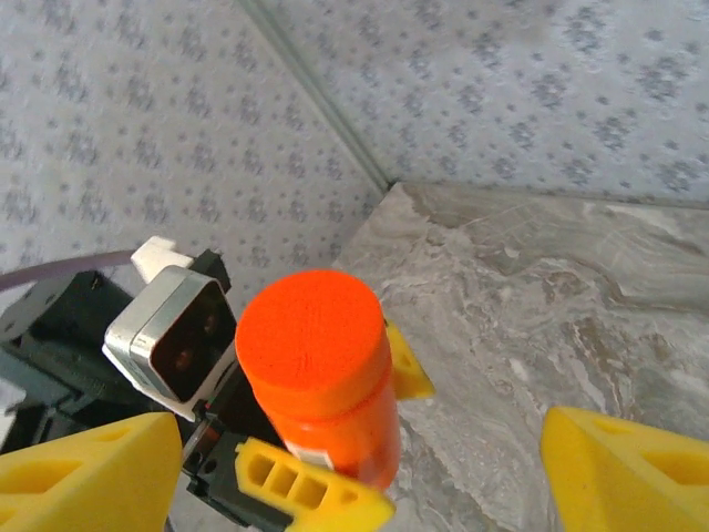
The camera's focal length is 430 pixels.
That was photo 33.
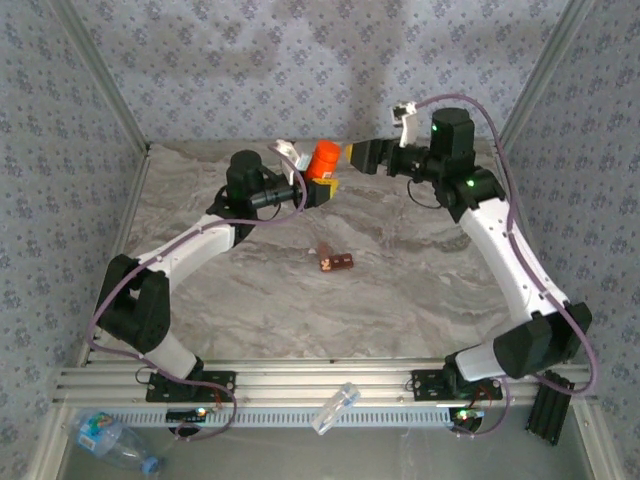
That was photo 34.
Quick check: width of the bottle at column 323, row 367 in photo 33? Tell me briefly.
Something like 4.8 cm.

